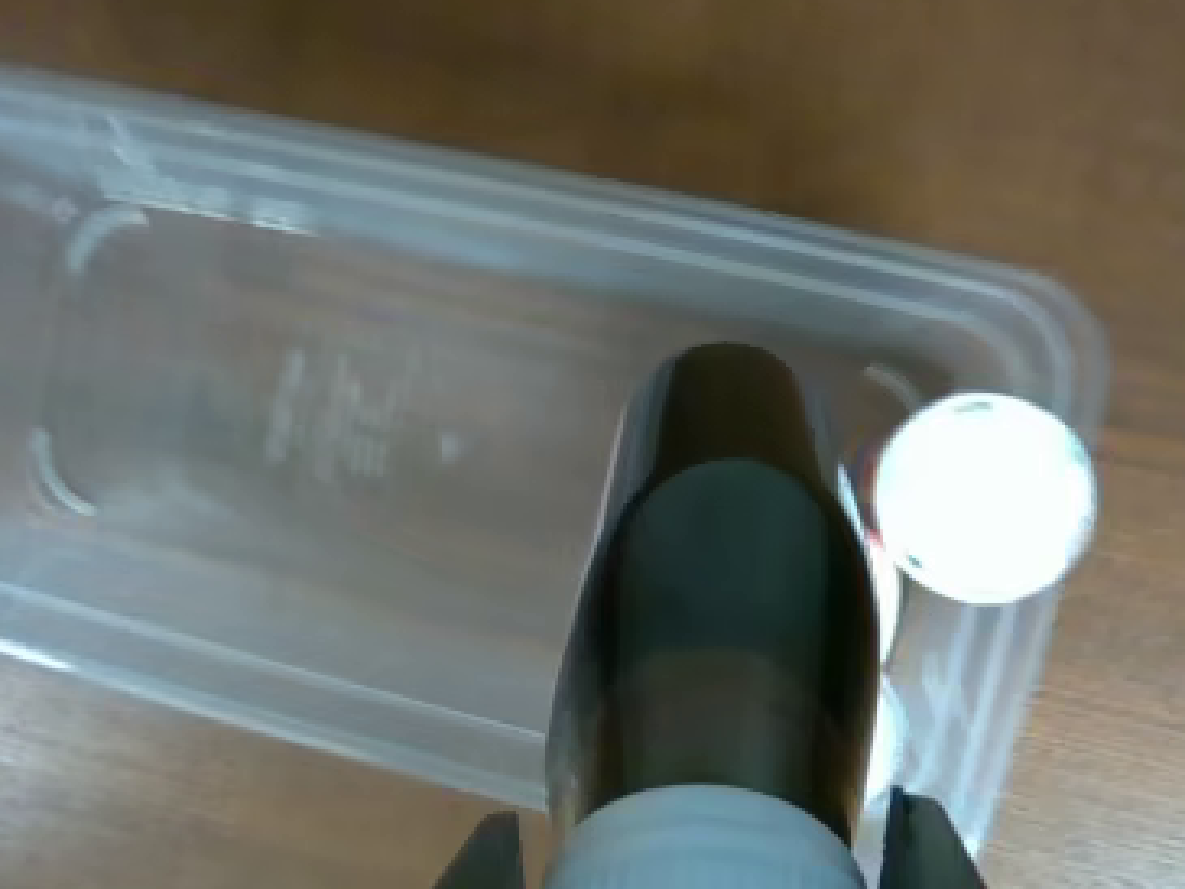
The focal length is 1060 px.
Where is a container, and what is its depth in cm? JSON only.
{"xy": [176, 365], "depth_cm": 34.4}
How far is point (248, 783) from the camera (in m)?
0.35
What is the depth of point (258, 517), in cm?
34.2
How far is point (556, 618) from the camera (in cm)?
32.9
